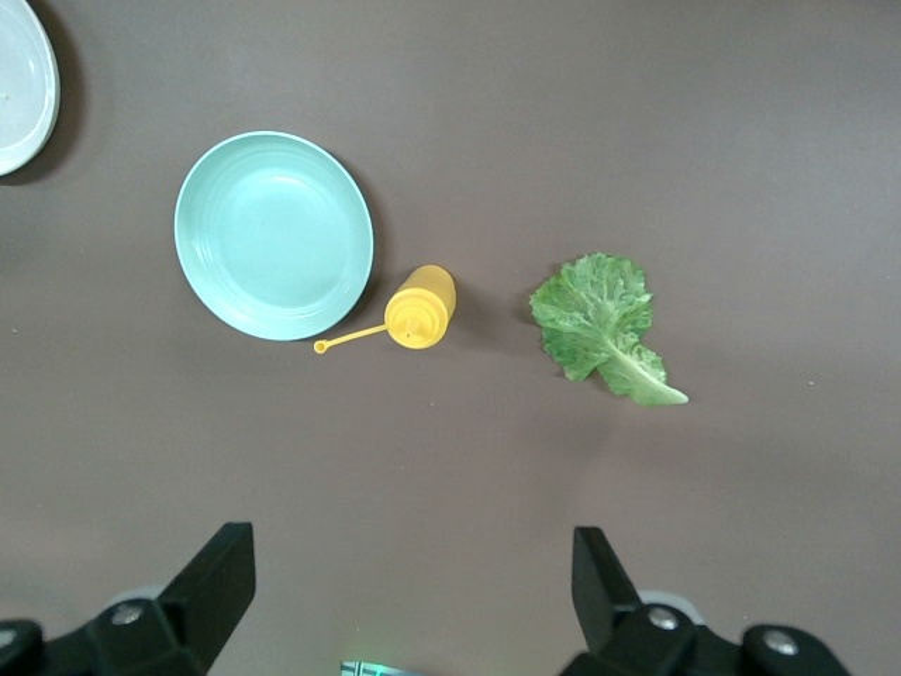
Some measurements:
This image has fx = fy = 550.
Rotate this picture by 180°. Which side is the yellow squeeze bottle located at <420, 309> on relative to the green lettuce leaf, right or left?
right
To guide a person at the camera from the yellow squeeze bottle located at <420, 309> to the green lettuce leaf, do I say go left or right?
right
